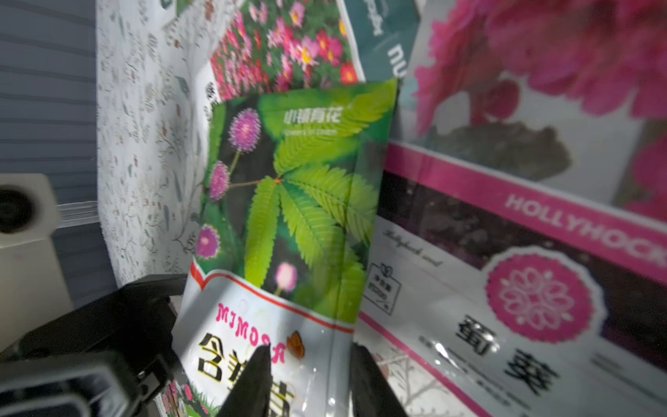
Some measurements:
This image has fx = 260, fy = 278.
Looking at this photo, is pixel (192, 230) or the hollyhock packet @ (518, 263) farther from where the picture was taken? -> pixel (192, 230)
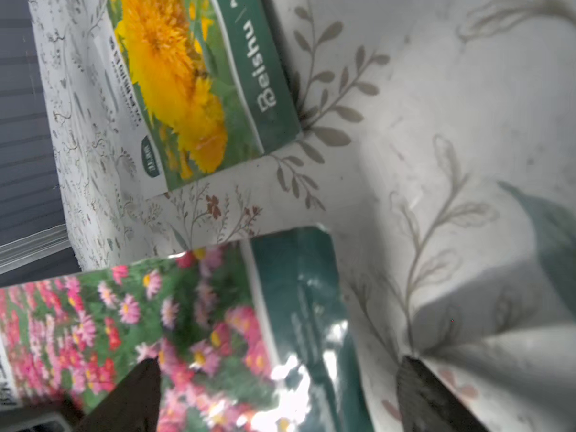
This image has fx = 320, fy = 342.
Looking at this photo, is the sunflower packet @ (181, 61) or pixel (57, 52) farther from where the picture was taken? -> pixel (57, 52)
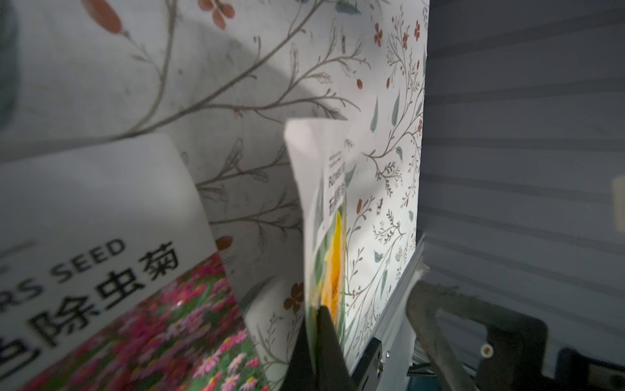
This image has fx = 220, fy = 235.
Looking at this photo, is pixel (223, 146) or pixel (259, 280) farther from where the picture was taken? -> pixel (259, 280)
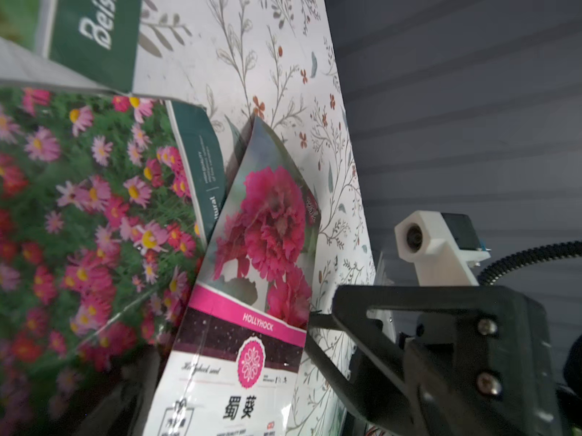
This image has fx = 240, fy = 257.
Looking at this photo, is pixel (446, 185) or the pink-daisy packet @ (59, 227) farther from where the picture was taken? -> pixel (446, 185)
